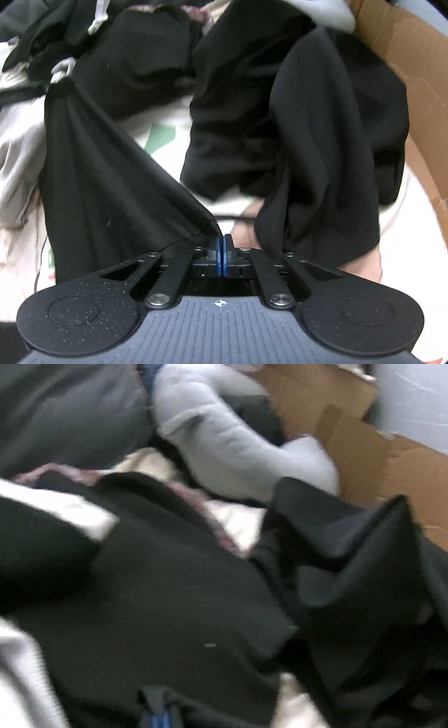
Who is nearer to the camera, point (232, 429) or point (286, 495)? Point (286, 495).
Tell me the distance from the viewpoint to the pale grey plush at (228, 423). ~43.8 cm.
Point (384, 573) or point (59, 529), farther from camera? Point (384, 573).
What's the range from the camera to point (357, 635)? ~28.0 cm.
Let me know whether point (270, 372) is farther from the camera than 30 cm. Yes.
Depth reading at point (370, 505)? ~61.0 cm.
